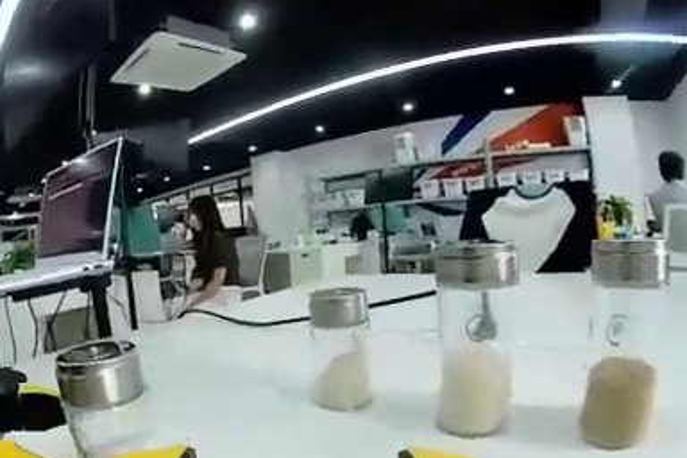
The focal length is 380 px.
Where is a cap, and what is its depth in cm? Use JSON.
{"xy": [469, 263], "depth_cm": 20.3}
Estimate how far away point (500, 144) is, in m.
4.334
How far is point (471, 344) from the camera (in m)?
0.208
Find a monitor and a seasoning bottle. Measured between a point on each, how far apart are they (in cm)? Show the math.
Monitor: at (79, 228), depth: about 67.5 cm
Seasoning bottle: at (339, 310), depth: about 27.3 cm
Offset in the image plane: about 48.7 cm
Depth offset = 67.5 - 27.3 = 40.2 cm
Distance = sqrt(offset in the image plane^2 + depth offset^2) = sqrt(48.7^2 + 40.2^2) = 63.1 cm
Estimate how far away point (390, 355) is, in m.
0.403
